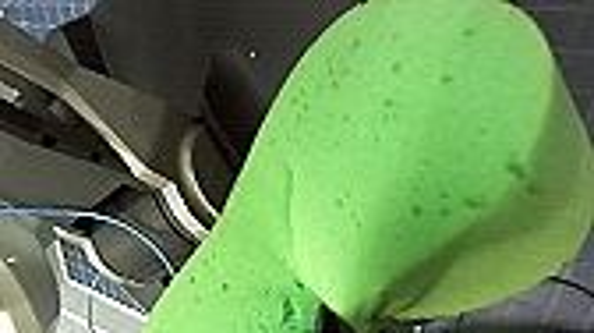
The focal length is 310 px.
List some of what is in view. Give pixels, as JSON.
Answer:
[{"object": "bright green sponge", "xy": [415, 168]}]

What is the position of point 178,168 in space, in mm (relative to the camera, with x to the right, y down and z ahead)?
(-86, -1, 242)

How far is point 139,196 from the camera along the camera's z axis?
0.817ft

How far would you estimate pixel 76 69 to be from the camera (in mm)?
231

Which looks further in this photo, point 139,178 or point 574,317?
point 574,317

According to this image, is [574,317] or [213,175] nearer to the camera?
[213,175]

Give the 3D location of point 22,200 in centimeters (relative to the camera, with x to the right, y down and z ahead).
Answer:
(-22.2, 2.6, 25.5)

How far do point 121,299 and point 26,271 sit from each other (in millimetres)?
657

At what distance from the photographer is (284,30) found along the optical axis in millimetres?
259

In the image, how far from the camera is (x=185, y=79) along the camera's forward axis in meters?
0.337

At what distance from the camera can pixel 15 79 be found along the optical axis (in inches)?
8.28

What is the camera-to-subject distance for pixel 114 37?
39.8cm

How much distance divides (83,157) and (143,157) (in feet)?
0.126

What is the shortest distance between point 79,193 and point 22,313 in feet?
1.241

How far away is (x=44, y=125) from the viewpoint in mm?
208

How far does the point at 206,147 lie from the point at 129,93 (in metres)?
0.073

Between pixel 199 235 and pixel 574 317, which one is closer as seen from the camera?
pixel 199 235

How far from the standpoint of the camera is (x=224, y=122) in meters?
0.272
